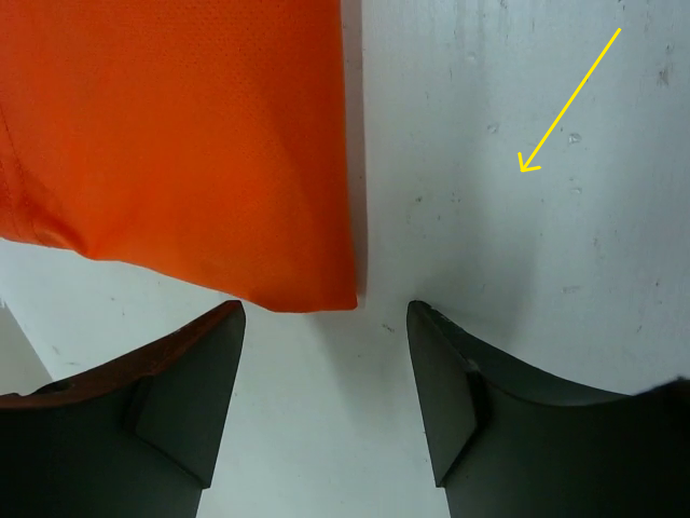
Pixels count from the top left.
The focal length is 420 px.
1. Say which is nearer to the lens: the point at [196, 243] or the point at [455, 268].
the point at [455, 268]
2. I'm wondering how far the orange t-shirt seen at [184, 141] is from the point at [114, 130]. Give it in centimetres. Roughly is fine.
approx. 4 centimetres
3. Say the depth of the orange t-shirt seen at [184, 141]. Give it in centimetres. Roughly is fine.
approx. 15 centimetres
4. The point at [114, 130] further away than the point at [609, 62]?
yes
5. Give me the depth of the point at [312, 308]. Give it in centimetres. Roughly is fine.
approx. 16 centimetres
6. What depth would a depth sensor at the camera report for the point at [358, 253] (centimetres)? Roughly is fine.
approx. 15 centimetres
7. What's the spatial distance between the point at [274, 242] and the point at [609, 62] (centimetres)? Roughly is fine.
approx. 11 centimetres
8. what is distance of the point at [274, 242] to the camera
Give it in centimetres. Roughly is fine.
approx. 15 centimetres
